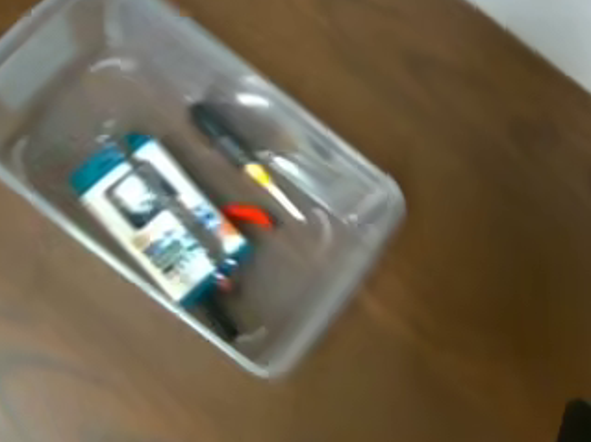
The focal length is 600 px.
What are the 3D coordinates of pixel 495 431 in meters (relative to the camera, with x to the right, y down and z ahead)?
(0.180, 0.191, 0.549)

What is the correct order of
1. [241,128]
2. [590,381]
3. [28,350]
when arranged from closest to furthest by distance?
[28,350]
[241,128]
[590,381]

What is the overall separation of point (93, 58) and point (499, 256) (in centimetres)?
43.1

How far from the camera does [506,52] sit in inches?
26.03

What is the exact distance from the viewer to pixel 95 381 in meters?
0.485

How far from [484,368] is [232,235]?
26.6 cm

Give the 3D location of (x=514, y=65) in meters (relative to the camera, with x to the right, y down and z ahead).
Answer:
(0.234, -0.167, 0.659)

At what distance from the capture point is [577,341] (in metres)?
0.590

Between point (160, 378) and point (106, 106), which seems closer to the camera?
point (160, 378)

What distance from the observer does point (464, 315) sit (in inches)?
22.50

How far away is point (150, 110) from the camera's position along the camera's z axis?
55.5cm

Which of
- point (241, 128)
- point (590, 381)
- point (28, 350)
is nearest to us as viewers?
point (28, 350)

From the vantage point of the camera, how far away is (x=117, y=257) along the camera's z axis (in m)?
0.513

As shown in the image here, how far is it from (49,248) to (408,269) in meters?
0.325

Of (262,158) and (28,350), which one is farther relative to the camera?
(262,158)

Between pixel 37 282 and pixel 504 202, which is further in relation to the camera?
pixel 504 202

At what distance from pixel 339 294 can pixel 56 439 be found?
25.4 cm

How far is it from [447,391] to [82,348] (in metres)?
0.323

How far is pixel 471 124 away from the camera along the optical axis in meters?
0.628

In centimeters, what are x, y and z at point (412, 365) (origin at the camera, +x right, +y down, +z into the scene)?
(10.5, 13.1, 54.8)

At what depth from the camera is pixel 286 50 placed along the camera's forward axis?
1.977ft

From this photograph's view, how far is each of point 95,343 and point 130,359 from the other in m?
0.032

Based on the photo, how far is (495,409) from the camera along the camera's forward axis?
554 mm
